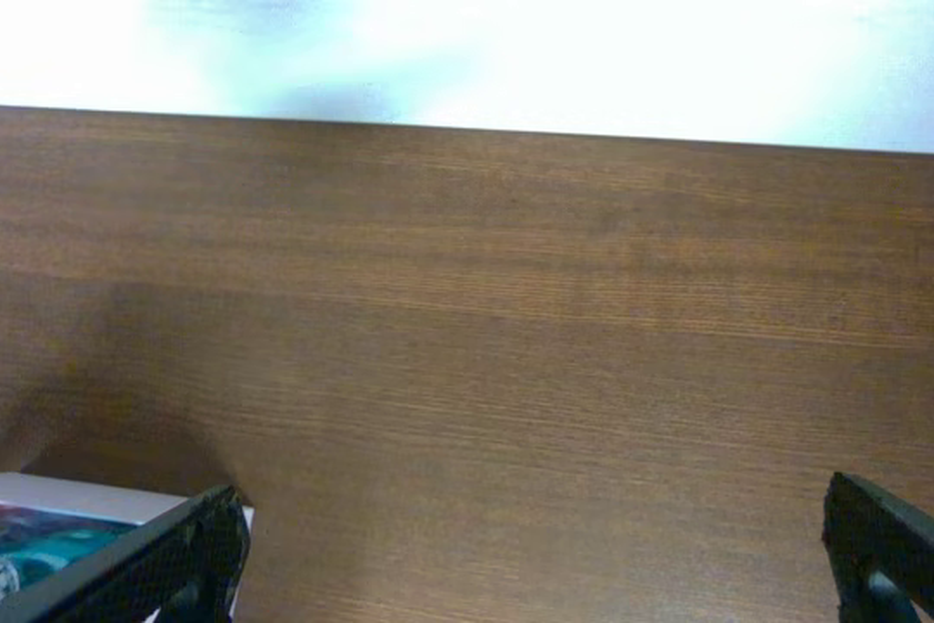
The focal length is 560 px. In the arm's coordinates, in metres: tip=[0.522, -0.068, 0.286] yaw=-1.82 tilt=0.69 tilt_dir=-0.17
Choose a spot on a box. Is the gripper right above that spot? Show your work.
Box: pixel (44, 509)
Spot straight below the gripper: (545, 473)
Error right in the picture ≈ -0.283 m
Error up in the picture ≈ -0.019 m
Picture right, in the arm's axes = (cos(yaw), sin(yaw)) = (cos(-1.82), sin(-1.82)) = (-0.247, -0.969)
Picture up, in the arm's axes = (-sin(yaw), cos(yaw)) = (0.969, -0.247)
Move = error right × picture right + error up × picture up = -0.283 × (-0.247, -0.969) + (-0.019) × (0.969, -0.247) = (0.051, 0.279) m
Goal = tip + move = (0.522, -0.068) + (0.051, 0.279) = (0.573, 0.211) m
Length of the move = √(0.051² + 0.279²) = 0.284 m
Lined up (within 0.02 m)? 0.284 ≥ 0.02, so no
